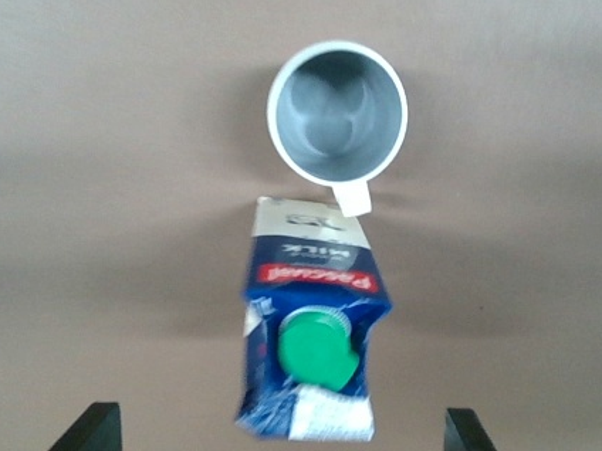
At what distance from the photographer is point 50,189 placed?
0.427 metres

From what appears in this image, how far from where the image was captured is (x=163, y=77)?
40.8 centimetres

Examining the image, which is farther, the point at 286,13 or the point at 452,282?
the point at 452,282

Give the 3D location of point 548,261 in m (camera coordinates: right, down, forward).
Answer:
(0.205, 0.030, 0.448)

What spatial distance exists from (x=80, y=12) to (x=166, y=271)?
0.202 m

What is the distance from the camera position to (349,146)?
1.310ft

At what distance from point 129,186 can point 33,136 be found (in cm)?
7.9

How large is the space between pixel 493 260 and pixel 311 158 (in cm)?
18.0

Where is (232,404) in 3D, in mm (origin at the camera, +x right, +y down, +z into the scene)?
(-59, 155, 474)

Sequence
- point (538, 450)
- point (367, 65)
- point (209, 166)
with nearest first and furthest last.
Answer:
point (367, 65) → point (209, 166) → point (538, 450)

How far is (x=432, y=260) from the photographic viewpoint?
1.462 ft

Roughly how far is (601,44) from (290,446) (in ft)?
1.364

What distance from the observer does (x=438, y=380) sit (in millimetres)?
472

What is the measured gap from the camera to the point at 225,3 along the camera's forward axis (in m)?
0.396

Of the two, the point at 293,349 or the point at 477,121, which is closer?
the point at 293,349

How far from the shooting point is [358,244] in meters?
0.338

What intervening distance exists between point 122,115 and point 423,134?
22.7 centimetres

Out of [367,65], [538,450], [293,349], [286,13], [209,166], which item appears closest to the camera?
[293,349]

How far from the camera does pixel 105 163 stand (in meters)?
0.422

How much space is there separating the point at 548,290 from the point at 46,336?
419 millimetres

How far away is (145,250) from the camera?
17.30 inches

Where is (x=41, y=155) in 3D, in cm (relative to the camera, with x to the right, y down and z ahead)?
(-19.5, -5.3, 42.0)

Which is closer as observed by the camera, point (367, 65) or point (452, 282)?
point (367, 65)
